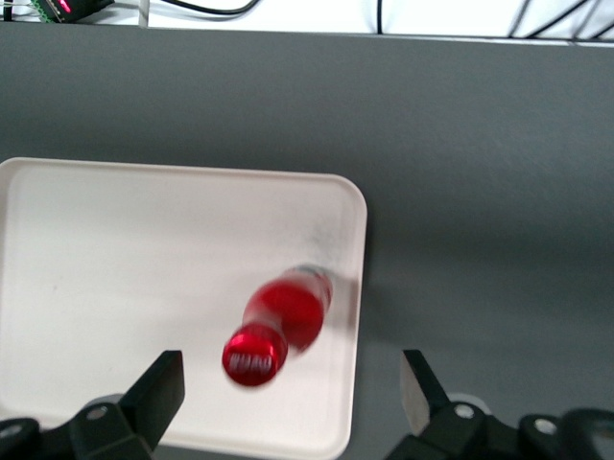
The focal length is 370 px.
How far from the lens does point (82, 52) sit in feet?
1.204

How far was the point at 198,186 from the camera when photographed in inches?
14.03

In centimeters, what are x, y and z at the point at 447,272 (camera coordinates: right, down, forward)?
(12.4, 3.9, 33.6)

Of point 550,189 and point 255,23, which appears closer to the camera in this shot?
point 550,189

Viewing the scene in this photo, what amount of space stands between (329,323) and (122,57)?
12.98 inches

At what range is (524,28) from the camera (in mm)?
336

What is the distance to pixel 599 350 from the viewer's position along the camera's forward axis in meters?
0.324

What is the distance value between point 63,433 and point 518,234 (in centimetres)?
34.7

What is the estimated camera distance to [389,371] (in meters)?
0.341

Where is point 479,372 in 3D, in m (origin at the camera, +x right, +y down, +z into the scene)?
(0.152, 0.129, 0.334)

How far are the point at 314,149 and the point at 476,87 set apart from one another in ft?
0.516

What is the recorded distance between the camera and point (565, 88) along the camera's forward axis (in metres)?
0.326

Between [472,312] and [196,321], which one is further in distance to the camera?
[196,321]

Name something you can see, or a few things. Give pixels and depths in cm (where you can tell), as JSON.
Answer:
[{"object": "tray", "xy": [115, 278], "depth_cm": 36.5}, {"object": "bottle", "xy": [281, 321]}]

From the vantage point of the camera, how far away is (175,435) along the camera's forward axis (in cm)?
36.0

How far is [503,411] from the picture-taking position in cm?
33.2

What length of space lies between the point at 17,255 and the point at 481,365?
18.40 inches

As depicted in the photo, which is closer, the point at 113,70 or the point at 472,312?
the point at 472,312
